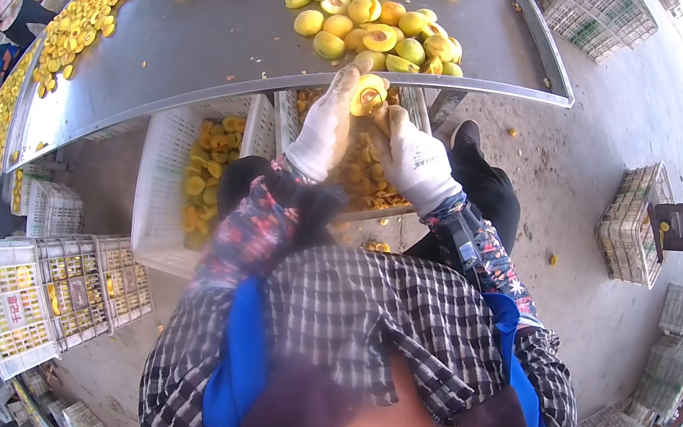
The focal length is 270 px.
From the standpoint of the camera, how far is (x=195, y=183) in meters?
0.762

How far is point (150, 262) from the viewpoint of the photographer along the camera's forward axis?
599 mm

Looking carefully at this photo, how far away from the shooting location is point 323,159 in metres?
0.302

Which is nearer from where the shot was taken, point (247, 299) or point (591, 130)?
point (247, 299)

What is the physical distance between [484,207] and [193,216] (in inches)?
34.14

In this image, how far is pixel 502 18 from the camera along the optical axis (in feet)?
1.466

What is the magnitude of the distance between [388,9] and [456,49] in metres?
0.157

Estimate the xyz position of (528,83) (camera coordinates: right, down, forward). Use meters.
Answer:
(0.403, -0.280, 0.427)

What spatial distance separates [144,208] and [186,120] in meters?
0.336

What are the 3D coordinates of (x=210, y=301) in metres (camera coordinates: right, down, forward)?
(-0.127, 0.086, 0.230)

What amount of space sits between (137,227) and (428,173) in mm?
794

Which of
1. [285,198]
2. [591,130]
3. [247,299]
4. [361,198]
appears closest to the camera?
[247,299]

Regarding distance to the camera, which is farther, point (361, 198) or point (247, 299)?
point (361, 198)

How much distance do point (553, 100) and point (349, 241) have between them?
0.675 metres

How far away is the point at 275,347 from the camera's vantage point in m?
0.188

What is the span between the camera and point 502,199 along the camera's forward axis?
1.208 ft

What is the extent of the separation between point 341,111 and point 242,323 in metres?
0.234

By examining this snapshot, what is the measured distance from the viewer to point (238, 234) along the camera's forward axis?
0.312 m

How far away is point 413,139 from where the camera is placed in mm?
320

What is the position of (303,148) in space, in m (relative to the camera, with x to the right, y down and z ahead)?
(-0.042, -0.072, 0.291)

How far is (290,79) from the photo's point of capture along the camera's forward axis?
41.2cm

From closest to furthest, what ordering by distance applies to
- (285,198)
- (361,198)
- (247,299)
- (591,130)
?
1. (247,299)
2. (285,198)
3. (361,198)
4. (591,130)
